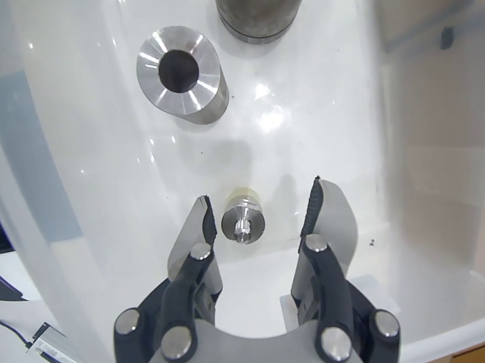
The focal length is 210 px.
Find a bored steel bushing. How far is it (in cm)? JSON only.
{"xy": [181, 78], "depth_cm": 9.9}
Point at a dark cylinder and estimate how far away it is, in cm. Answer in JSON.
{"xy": [260, 6], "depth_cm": 9.3}
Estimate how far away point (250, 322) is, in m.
0.192
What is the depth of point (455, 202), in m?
0.111
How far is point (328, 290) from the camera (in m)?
0.071
